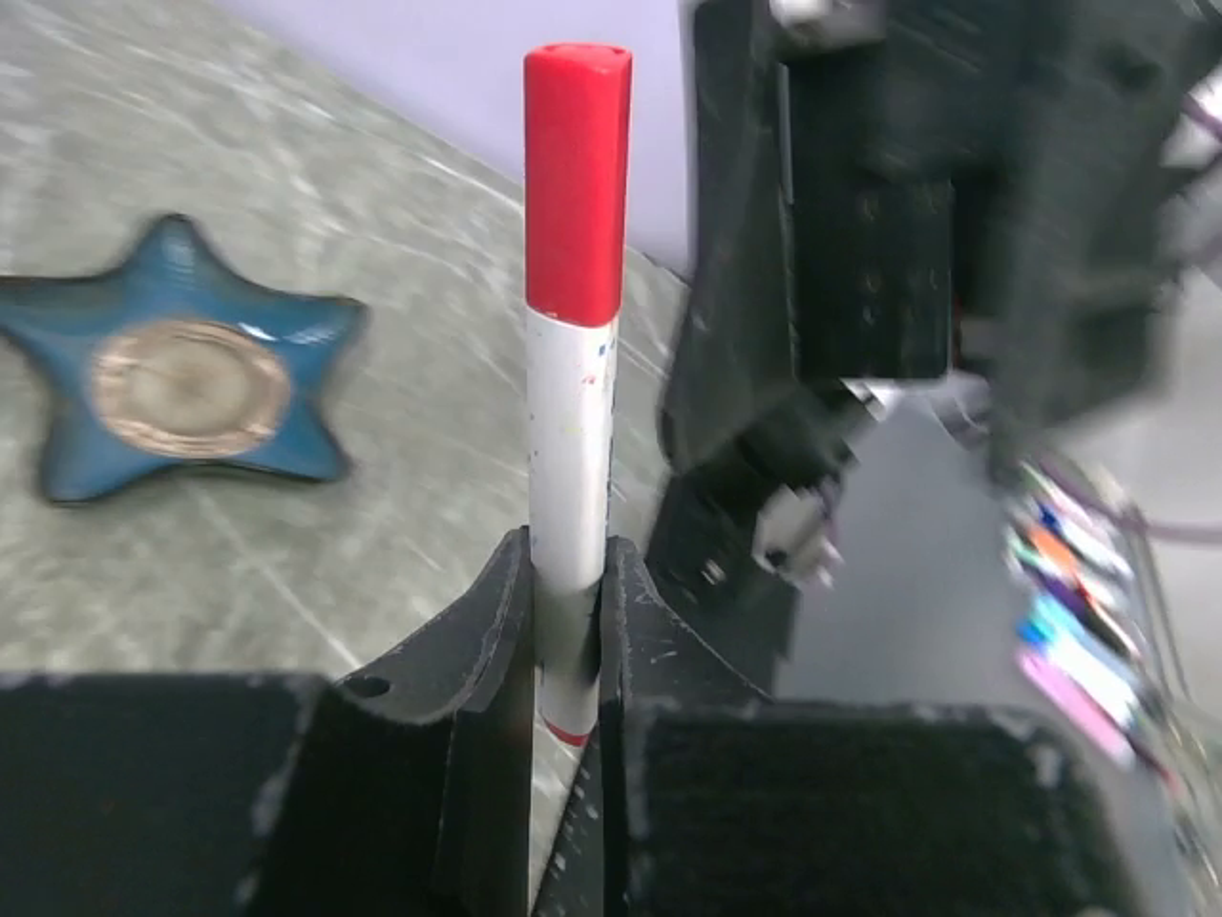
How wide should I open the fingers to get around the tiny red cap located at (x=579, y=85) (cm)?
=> 1.1 centimetres
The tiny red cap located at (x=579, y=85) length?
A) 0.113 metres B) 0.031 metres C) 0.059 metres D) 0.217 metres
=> B
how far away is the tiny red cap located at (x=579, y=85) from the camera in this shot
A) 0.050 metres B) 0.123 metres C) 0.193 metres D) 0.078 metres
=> D
